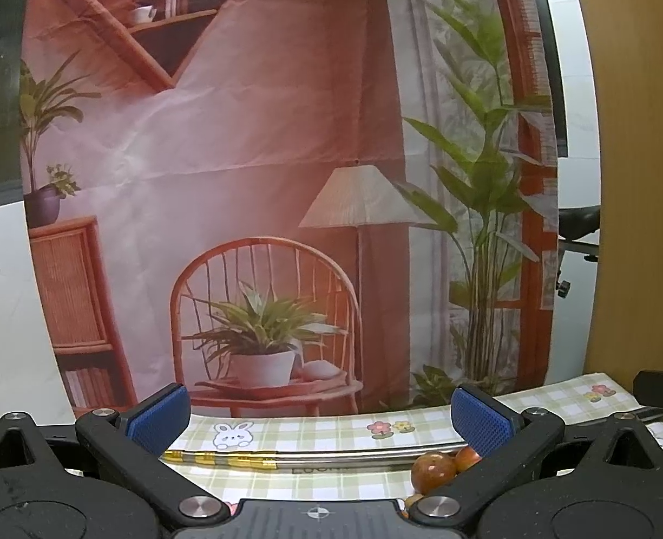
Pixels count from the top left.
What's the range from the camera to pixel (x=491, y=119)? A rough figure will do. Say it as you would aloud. seventy-nine centimetres
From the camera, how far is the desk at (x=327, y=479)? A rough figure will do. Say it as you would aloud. fifty-four centimetres
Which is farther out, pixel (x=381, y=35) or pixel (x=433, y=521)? pixel (x=381, y=35)
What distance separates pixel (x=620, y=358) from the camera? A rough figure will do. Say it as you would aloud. sixty-eight centimetres
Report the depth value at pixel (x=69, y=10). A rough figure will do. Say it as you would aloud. sixty-four centimetres
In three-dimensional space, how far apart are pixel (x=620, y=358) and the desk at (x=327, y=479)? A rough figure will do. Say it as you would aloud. sixty-five centimetres
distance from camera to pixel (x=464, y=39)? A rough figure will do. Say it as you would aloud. seventy-four centimetres
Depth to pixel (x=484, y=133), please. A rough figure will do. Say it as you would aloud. seventy-nine centimetres
